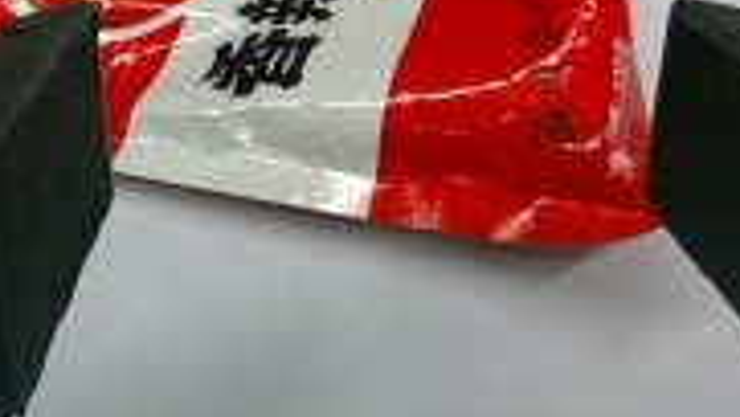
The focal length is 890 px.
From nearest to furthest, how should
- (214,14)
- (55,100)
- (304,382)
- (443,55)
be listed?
(55,100) < (304,382) < (443,55) < (214,14)

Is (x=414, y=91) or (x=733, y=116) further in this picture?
(x=414, y=91)

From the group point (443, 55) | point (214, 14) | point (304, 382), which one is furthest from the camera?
point (214, 14)

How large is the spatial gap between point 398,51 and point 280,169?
38 millimetres

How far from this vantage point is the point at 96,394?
0.170m

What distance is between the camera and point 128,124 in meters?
0.199

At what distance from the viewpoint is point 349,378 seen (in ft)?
0.578

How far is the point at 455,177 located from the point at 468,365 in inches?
1.49

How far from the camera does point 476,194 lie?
0.186 meters

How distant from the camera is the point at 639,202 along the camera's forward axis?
7.08 inches

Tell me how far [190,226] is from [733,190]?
122 millimetres

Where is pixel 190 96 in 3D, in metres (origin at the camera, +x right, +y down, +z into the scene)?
(-0.042, -0.026, 0.201)

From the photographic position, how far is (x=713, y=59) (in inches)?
3.82

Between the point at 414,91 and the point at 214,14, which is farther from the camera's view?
the point at 214,14

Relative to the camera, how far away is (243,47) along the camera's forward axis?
211 mm

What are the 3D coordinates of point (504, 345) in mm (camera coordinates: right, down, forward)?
(27, 27, 182)

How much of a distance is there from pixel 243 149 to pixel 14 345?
0.117m

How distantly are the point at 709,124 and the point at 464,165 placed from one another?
3.48 inches

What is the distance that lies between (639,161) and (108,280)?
0.368 feet

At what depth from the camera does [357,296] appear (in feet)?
0.608

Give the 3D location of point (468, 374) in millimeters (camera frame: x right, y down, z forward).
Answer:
(19, 32, 178)

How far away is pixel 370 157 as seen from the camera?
19.0 cm
